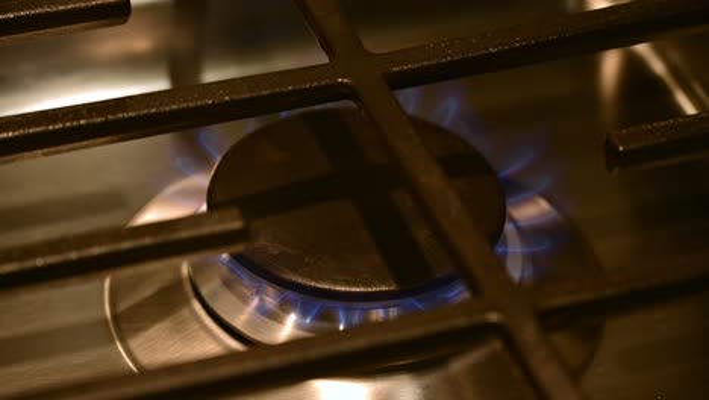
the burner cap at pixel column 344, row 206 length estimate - 7.4 cm
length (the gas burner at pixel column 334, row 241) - 11.2 cm
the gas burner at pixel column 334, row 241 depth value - 37.7 cm
